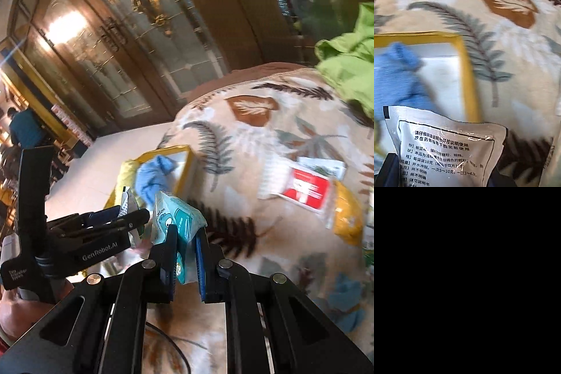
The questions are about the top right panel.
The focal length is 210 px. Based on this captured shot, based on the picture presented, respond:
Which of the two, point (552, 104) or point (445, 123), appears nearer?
point (445, 123)

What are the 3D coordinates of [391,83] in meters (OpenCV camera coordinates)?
(-0.072, -0.010, 0.187)

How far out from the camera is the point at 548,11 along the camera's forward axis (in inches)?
15.46

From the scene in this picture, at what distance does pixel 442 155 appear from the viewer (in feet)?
0.344

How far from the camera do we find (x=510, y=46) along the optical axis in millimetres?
307

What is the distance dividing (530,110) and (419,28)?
0.204m

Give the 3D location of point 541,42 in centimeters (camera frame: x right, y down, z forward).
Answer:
(12.8, -8.7, 32.6)

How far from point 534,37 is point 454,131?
0.278m

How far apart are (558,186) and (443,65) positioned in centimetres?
20.7

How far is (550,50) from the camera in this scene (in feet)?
1.050

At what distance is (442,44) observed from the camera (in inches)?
9.90

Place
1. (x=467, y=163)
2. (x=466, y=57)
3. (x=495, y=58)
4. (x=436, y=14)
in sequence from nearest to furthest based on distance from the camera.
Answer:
(x=467, y=163), (x=466, y=57), (x=495, y=58), (x=436, y=14)

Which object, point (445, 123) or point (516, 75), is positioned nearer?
point (445, 123)

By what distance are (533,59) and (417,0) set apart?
0.751 ft

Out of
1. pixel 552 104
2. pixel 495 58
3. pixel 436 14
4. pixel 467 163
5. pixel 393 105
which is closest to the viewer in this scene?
pixel 467 163

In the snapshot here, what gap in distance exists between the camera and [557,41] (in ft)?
1.119

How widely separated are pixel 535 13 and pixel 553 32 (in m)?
0.049

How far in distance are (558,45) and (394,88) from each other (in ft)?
0.945

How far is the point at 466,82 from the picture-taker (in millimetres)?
216

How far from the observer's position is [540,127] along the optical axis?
0.245 metres

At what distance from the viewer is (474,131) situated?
10.3 cm

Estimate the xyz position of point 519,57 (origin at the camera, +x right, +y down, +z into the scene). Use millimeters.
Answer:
(78, -53, 297)

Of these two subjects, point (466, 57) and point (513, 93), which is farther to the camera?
point (513, 93)
